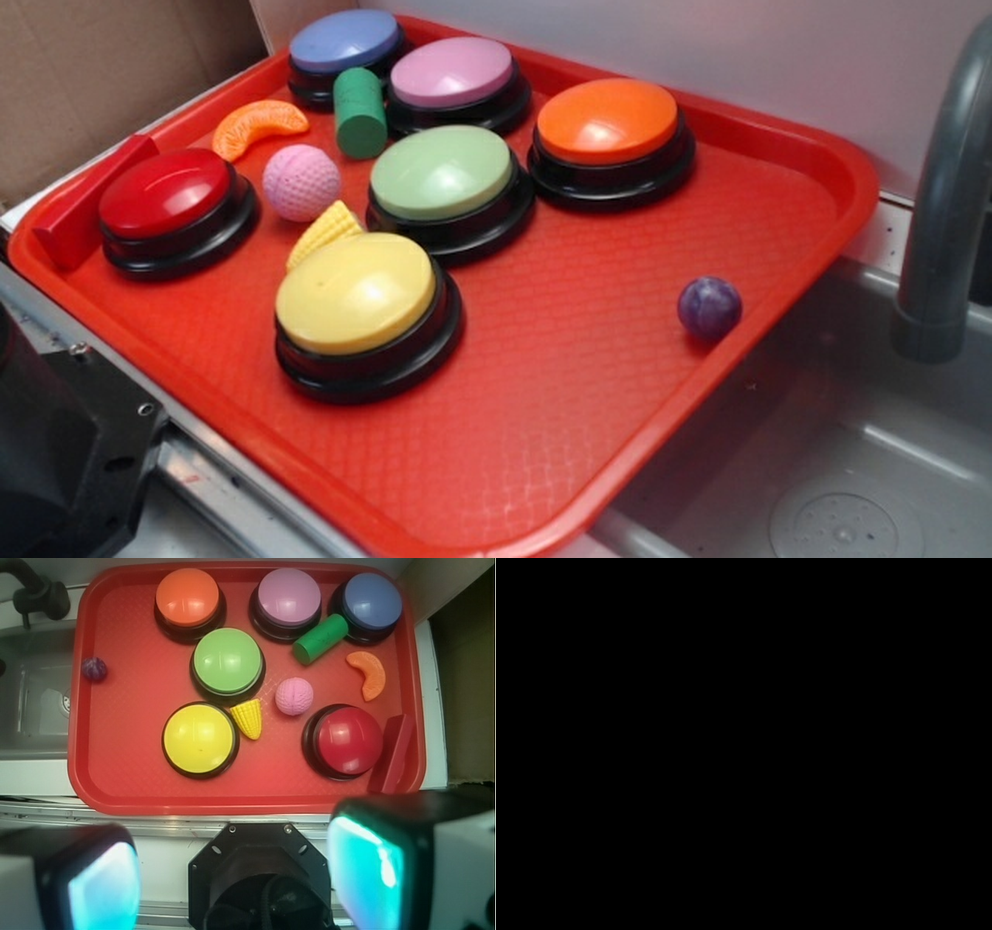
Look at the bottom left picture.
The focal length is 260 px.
Question: distance from camera to the ball @ (93,668)? Roughly is fine. Don't use digits.
Answer: Two hundred seventy-six millimetres.

Question: I need the width of the ball @ (93,668). Roughly is fine. Don't use digits.
Answer: Twenty-seven millimetres.

